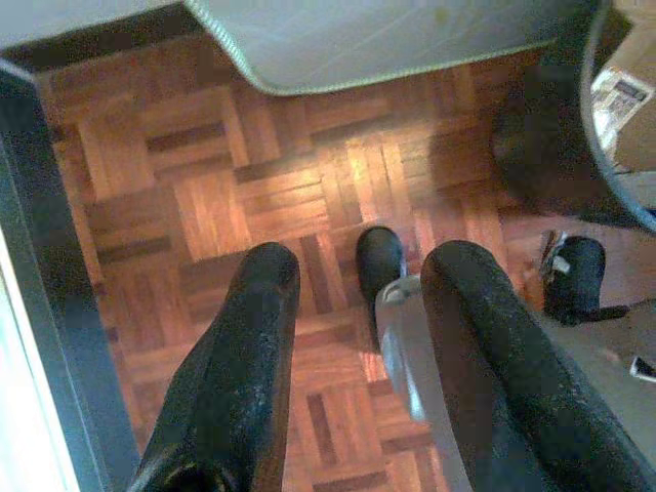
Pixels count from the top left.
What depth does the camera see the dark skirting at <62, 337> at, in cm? 58.8 cm.
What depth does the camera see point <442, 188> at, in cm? Approximately 61.8 cm.
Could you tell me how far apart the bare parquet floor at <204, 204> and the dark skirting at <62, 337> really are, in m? My estimate is 0.275 m.
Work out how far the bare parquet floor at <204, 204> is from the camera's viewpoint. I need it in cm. That's 63.5 cm.
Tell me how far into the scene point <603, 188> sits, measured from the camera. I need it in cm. The depth is 34.7 cm.
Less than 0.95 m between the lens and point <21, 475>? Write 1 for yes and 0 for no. 1
